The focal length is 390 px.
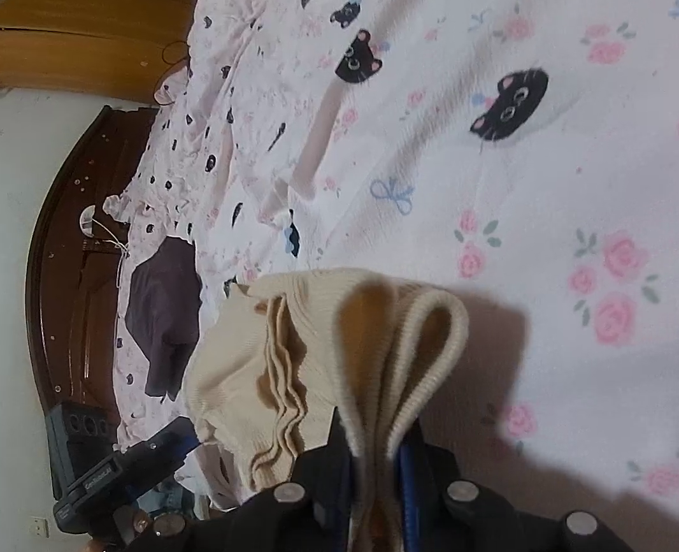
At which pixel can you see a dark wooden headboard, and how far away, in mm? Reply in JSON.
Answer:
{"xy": [65, 268], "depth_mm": 1306}

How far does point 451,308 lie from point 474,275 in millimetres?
22

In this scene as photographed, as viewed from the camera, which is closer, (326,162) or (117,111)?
(326,162)

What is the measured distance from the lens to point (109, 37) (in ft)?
4.009

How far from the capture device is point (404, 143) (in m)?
0.157

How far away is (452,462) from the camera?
0.088 meters

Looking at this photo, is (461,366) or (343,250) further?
(343,250)

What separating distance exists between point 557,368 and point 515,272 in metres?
0.031

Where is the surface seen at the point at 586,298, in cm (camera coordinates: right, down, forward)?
(6.3, 0.4, 8.6)

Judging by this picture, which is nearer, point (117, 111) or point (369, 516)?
point (369, 516)

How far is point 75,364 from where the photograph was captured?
1.252 meters

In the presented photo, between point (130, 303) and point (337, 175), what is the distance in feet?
1.751

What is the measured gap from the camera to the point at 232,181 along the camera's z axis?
47.7cm

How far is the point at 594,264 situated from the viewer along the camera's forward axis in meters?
0.085

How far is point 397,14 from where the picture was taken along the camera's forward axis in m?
0.176

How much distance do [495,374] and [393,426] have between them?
3.5 centimetres

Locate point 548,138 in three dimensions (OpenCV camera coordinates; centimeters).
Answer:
(5.8, -4.1, 9.6)

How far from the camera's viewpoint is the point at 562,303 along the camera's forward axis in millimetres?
92

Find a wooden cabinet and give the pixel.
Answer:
(84, 32)
